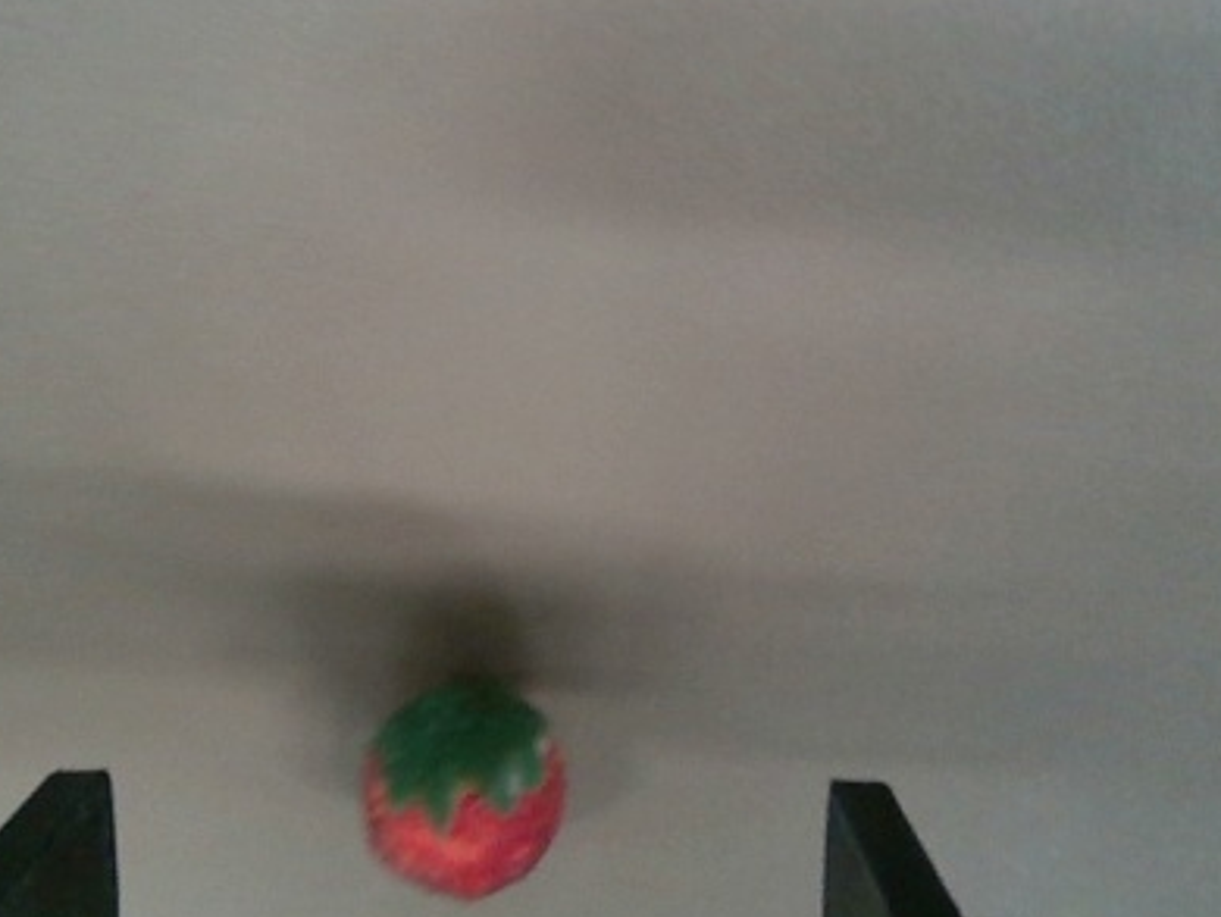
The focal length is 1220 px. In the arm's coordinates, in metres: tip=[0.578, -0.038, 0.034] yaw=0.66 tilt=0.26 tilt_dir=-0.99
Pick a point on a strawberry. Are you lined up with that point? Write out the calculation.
Strawberry: pixel (468, 780)
Spot straight below the gripper: (492, 703)
Offset right in the image: about -0.004 m
Offset up in the image: about -0.006 m
Image right, in the arm's axes = (cos(yaw), sin(yaw)) = (cos(0.66), sin(0.66)) = (0.790, 0.613)
Image up, in the arm's axes = (-sin(yaw), cos(yaw)) = (-0.613, 0.790)
Move = offset right * image right + offset up * image up = -0.004 * (0.790, 0.613) + (-0.006) * (-0.613, 0.790) = (0.001, -0.007) m
New position = tip + move = (0.578, -0.038) + (0.001, -0.007) = (0.579, -0.045) m
Length of the move = sqrt(0.001^2 + (-0.007)^2) = 0.007 m
Lined up (within 0.02 m)? 0.007 < 0.02, so yes
